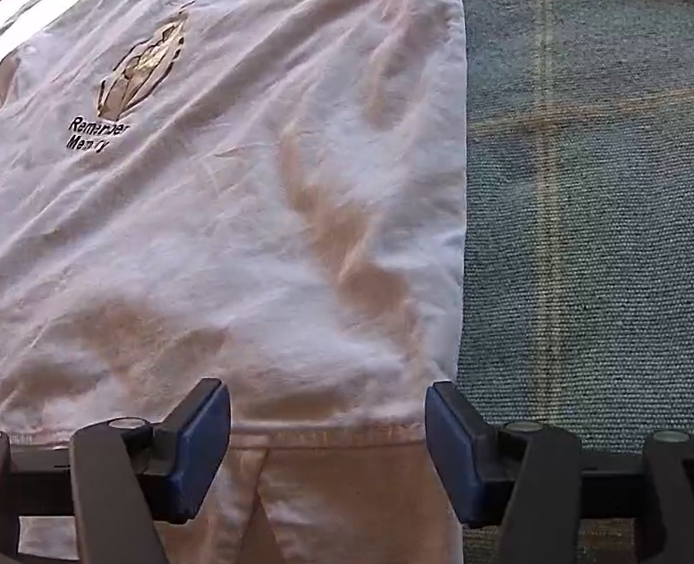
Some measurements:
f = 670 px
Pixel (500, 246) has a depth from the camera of 9 in.
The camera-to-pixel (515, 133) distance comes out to 9 in.
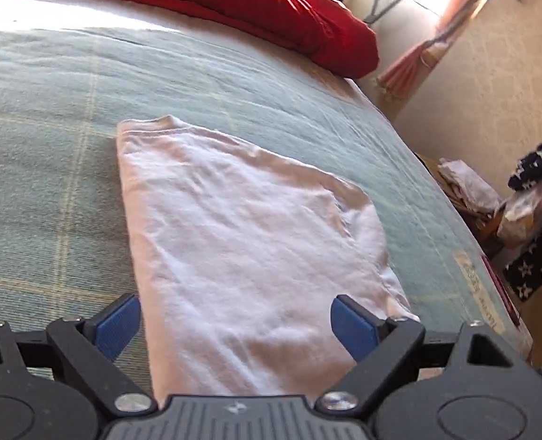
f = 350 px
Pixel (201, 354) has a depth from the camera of 6 in.
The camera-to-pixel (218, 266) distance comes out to 8 in.
